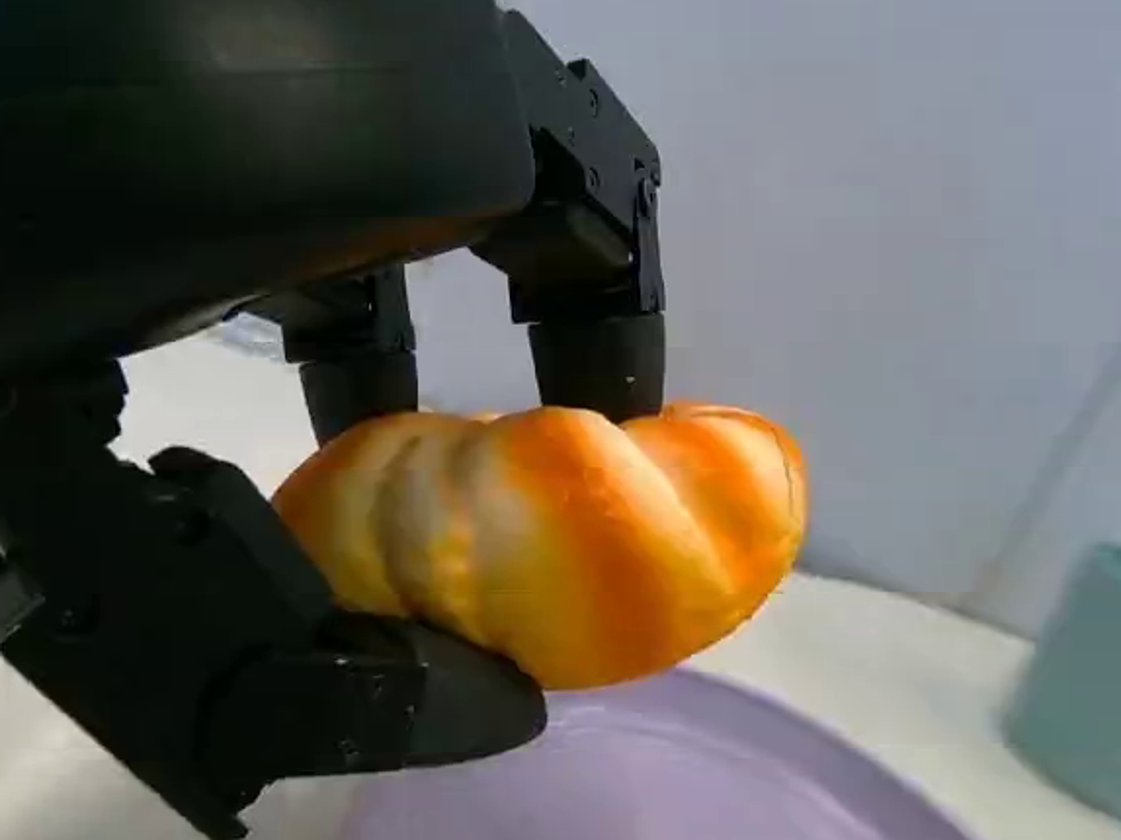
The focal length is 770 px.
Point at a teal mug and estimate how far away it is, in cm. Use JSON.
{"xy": [1084, 712], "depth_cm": 32.0}
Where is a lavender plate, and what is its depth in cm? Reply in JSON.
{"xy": [680, 770], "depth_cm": 25.3}
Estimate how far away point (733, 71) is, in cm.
37.5
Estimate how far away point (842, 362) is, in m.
0.418
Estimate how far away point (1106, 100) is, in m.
0.350
